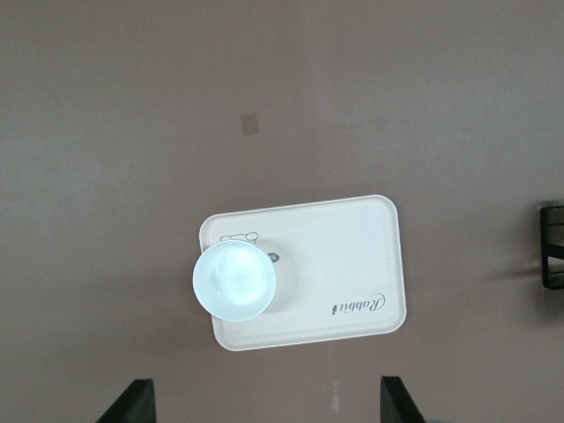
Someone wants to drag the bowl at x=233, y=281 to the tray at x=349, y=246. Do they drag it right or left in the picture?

right

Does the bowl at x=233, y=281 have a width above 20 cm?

no

